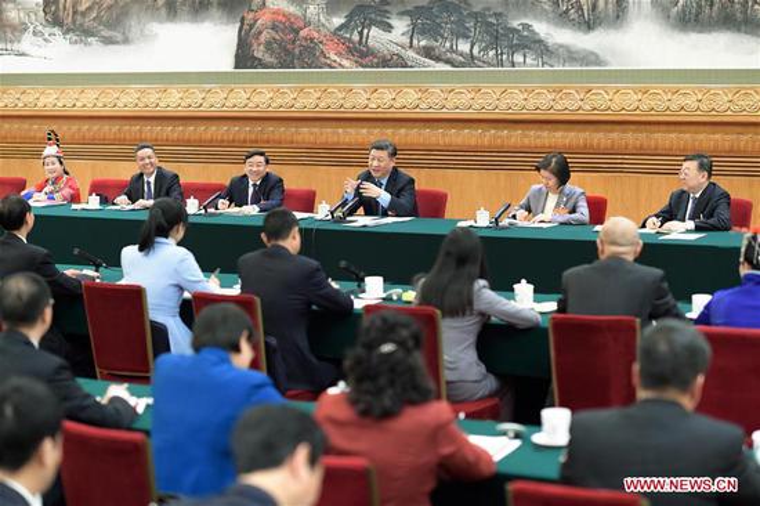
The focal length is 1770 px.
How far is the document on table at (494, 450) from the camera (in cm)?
568.9
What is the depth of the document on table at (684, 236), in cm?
1110.8
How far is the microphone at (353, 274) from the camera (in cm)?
932.4
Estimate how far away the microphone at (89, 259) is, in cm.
1022.3
